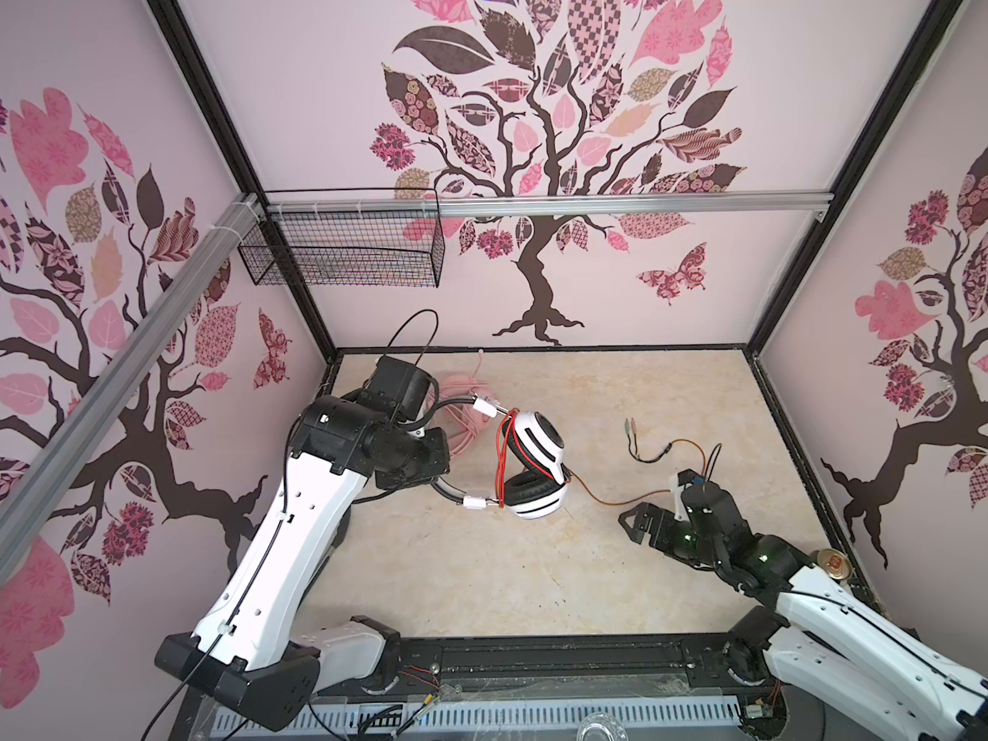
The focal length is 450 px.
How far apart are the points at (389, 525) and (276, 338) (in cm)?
49.8
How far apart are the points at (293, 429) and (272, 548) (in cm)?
11.3
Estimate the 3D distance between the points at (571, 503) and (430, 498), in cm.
30.3
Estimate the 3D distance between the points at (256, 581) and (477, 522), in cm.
56.4
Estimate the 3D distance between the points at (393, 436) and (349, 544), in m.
0.54
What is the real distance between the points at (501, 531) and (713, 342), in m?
0.83
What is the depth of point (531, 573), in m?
0.86
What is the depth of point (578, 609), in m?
0.82
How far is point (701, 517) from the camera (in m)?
0.63
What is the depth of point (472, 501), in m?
0.66
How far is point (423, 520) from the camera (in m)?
0.93
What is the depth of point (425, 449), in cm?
59.4
